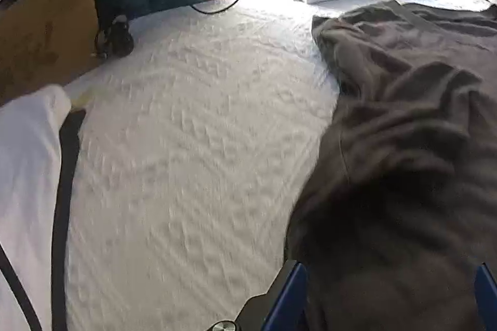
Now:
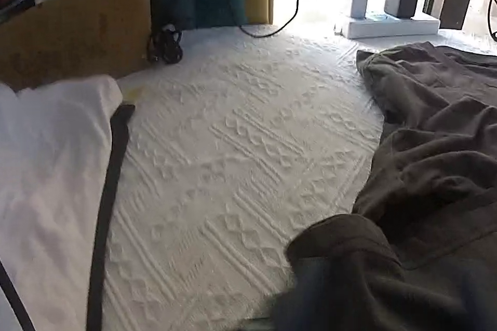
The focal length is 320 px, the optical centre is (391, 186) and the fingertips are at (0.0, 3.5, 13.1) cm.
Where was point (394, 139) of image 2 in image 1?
[345, 115]
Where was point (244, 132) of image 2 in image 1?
[189, 124]
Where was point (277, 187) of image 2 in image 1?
[219, 184]
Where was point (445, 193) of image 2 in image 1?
[401, 175]
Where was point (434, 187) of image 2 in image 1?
[389, 168]
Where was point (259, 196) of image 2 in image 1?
[202, 196]
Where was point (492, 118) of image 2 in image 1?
[462, 81]
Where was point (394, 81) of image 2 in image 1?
[347, 49]
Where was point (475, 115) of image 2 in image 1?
[441, 80]
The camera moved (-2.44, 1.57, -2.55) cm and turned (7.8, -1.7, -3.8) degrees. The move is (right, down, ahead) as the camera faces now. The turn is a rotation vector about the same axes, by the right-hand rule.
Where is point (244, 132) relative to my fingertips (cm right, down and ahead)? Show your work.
In image 1: (189, 124)
Lens distortion: too large to triangulate
Estimated depth ≈ 23.9 cm
Right of the camera ≈ -12.0 cm
Down from the camera ≈ -4.5 cm
Offset = (right, down, depth) - fingertips = (-12.0, -4.5, 23.9) - (0.0, 3.5, 13.1) = (-12.0, -8.0, 10.8) cm
Between the fingers? no
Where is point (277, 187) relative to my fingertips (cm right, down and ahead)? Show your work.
In image 1: (219, 184)
Lens distortion: too large to triangulate
Estimated depth ≈ 20.5 cm
Right of the camera ≈ -7.7 cm
Down from the camera ≈ 0.1 cm
Offset = (right, down, depth) - fingertips = (-7.7, 0.1, 20.5) - (0.0, 3.5, 13.1) = (-7.7, -3.4, 7.4) cm
Between the fingers? no
